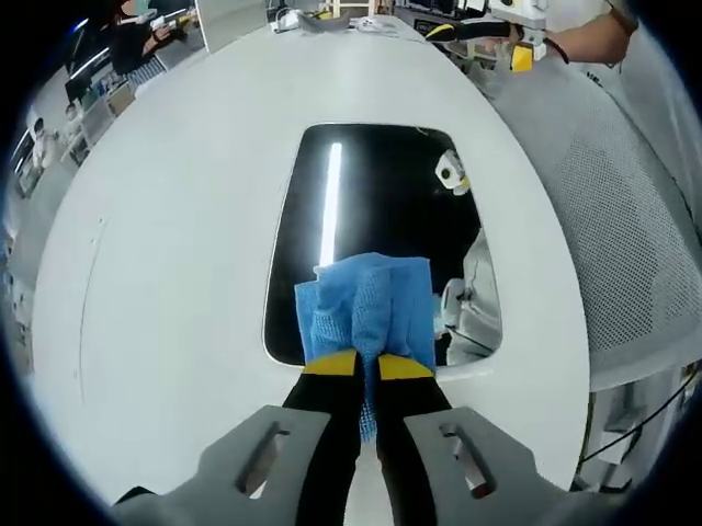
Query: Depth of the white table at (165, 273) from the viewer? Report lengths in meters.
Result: 0.159 m
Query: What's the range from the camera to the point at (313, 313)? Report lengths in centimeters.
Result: 12.6 cm
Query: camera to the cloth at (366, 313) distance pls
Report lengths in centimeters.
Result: 11.7 cm
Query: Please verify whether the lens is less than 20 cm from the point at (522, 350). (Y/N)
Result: Y
